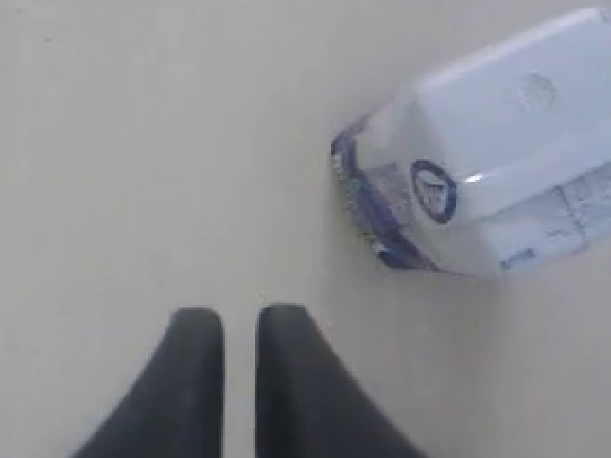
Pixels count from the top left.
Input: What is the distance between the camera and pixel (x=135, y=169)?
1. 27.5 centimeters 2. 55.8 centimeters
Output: 1.
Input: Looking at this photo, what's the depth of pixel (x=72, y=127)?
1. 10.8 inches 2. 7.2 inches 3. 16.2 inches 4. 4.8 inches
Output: 1.
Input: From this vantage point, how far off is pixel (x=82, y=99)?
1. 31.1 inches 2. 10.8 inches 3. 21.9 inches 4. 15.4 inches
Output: 2.
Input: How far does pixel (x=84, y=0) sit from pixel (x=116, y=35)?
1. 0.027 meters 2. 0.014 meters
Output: 2.
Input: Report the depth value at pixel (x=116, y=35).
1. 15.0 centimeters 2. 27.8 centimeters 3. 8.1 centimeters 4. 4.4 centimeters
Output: 2.
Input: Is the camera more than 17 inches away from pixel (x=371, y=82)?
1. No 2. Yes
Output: 1.
